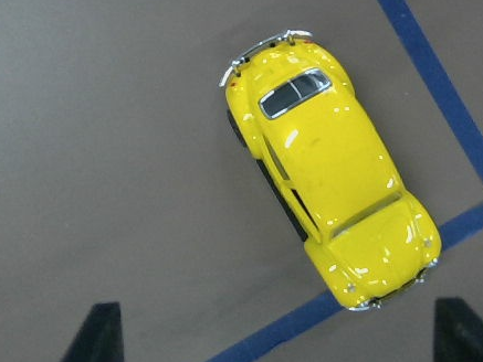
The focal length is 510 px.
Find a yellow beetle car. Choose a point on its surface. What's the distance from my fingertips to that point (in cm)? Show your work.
Where the fingertips would meet: pixel (275, 315), depth ≈ 16.0 cm
Yellow beetle car: pixel (370, 237), depth ≈ 18.8 cm
Ahead = object depth - fingertip depth = 18.8 - 16.0 = 2.8 cm
Right of the fingertips ≈ 3.7 cm
Down from the fingertips ≈ -1.8 cm
Distance = sqrt(ahead^2 + right^2 + down^2) = sqrt(2.8^2 + 3.7^2 + (-1.8)^2) = 5.0 cm
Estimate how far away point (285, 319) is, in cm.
21.4
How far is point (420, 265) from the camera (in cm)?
19.6
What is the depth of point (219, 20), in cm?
21.4
